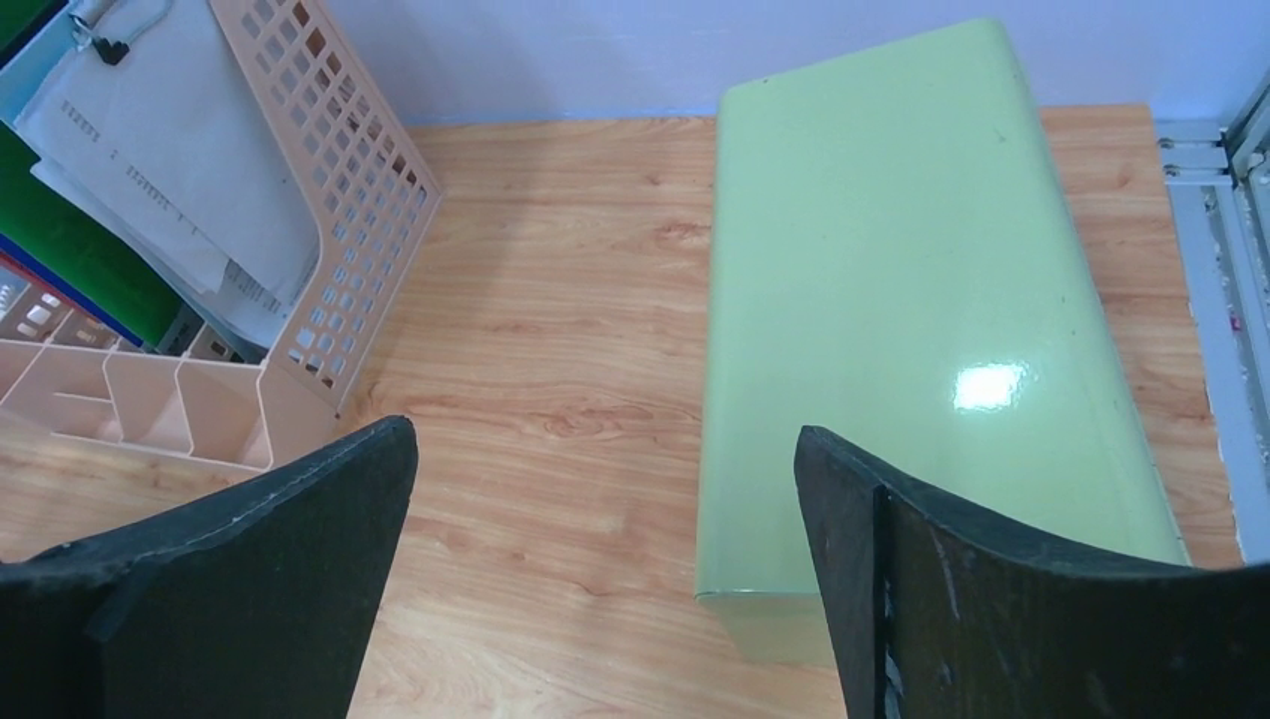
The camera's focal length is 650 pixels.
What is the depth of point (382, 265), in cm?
58.1
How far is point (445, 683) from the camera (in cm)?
40.4
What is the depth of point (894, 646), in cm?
9.2
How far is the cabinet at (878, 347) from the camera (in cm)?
24.1
